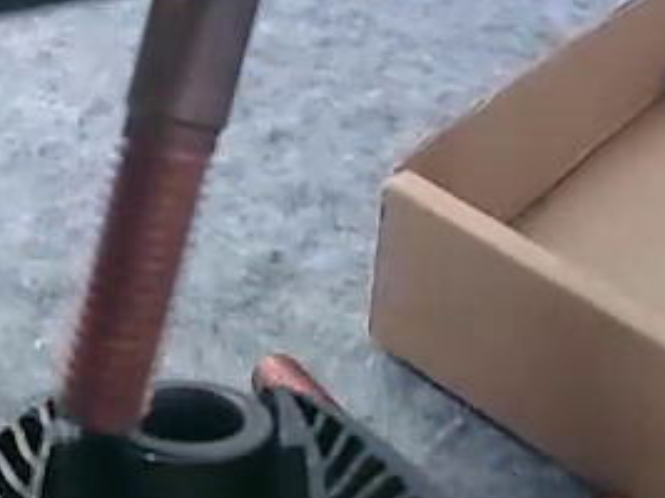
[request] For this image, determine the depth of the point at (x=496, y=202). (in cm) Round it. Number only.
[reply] 24
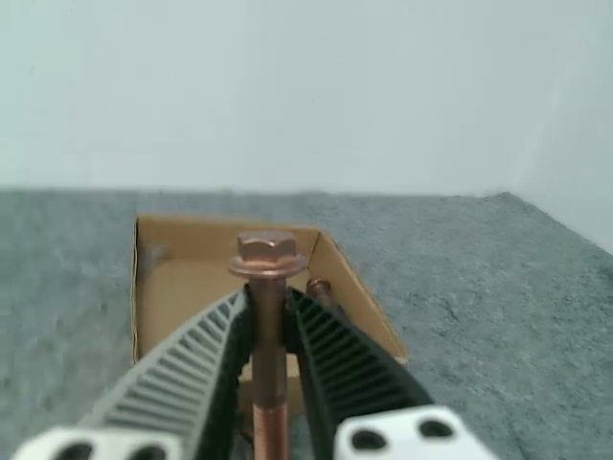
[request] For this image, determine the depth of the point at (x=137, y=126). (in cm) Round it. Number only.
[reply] 55
